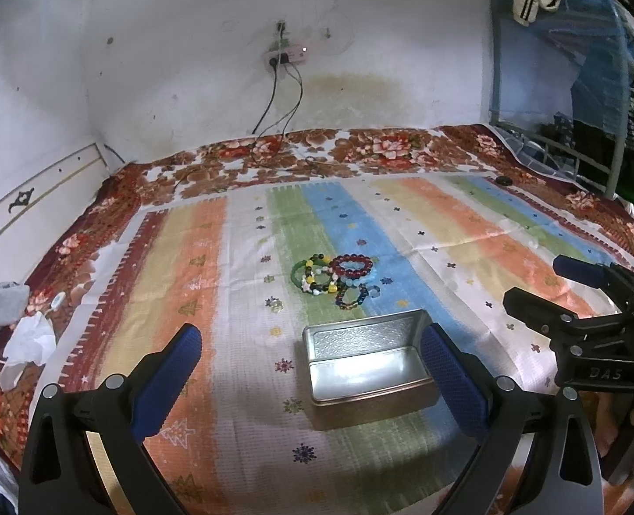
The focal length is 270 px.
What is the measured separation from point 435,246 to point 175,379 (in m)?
0.533

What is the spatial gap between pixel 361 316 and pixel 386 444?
7.55 inches

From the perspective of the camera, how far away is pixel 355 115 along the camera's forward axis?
45.11 inches

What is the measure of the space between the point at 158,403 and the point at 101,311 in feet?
1.508

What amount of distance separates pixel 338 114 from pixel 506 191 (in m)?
0.807

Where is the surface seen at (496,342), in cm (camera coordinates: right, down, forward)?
(24.8, 11.8, 29.8)

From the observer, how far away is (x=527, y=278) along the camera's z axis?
16.13 inches

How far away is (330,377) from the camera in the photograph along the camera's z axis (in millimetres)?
292

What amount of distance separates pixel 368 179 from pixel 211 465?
2.748ft

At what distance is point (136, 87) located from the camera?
851mm

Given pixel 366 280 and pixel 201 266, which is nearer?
pixel 366 280

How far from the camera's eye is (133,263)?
50.0cm

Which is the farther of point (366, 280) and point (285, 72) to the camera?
point (285, 72)

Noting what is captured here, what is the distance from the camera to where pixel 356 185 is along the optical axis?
0.805 metres

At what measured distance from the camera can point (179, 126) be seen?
102.1cm

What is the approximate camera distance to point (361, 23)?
2.881ft

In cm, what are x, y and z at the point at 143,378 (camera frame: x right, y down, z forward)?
(-5.7, 4.1, 7.0)

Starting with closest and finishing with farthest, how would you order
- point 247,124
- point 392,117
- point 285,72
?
point 285,72
point 247,124
point 392,117

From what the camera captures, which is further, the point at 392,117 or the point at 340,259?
the point at 392,117

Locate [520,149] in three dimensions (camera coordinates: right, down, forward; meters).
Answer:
(1.085, -0.565, 1.040)

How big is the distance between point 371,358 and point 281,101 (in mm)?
1131

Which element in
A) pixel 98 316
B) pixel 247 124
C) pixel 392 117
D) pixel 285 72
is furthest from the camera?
pixel 392 117

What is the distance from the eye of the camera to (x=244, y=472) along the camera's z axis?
196 millimetres
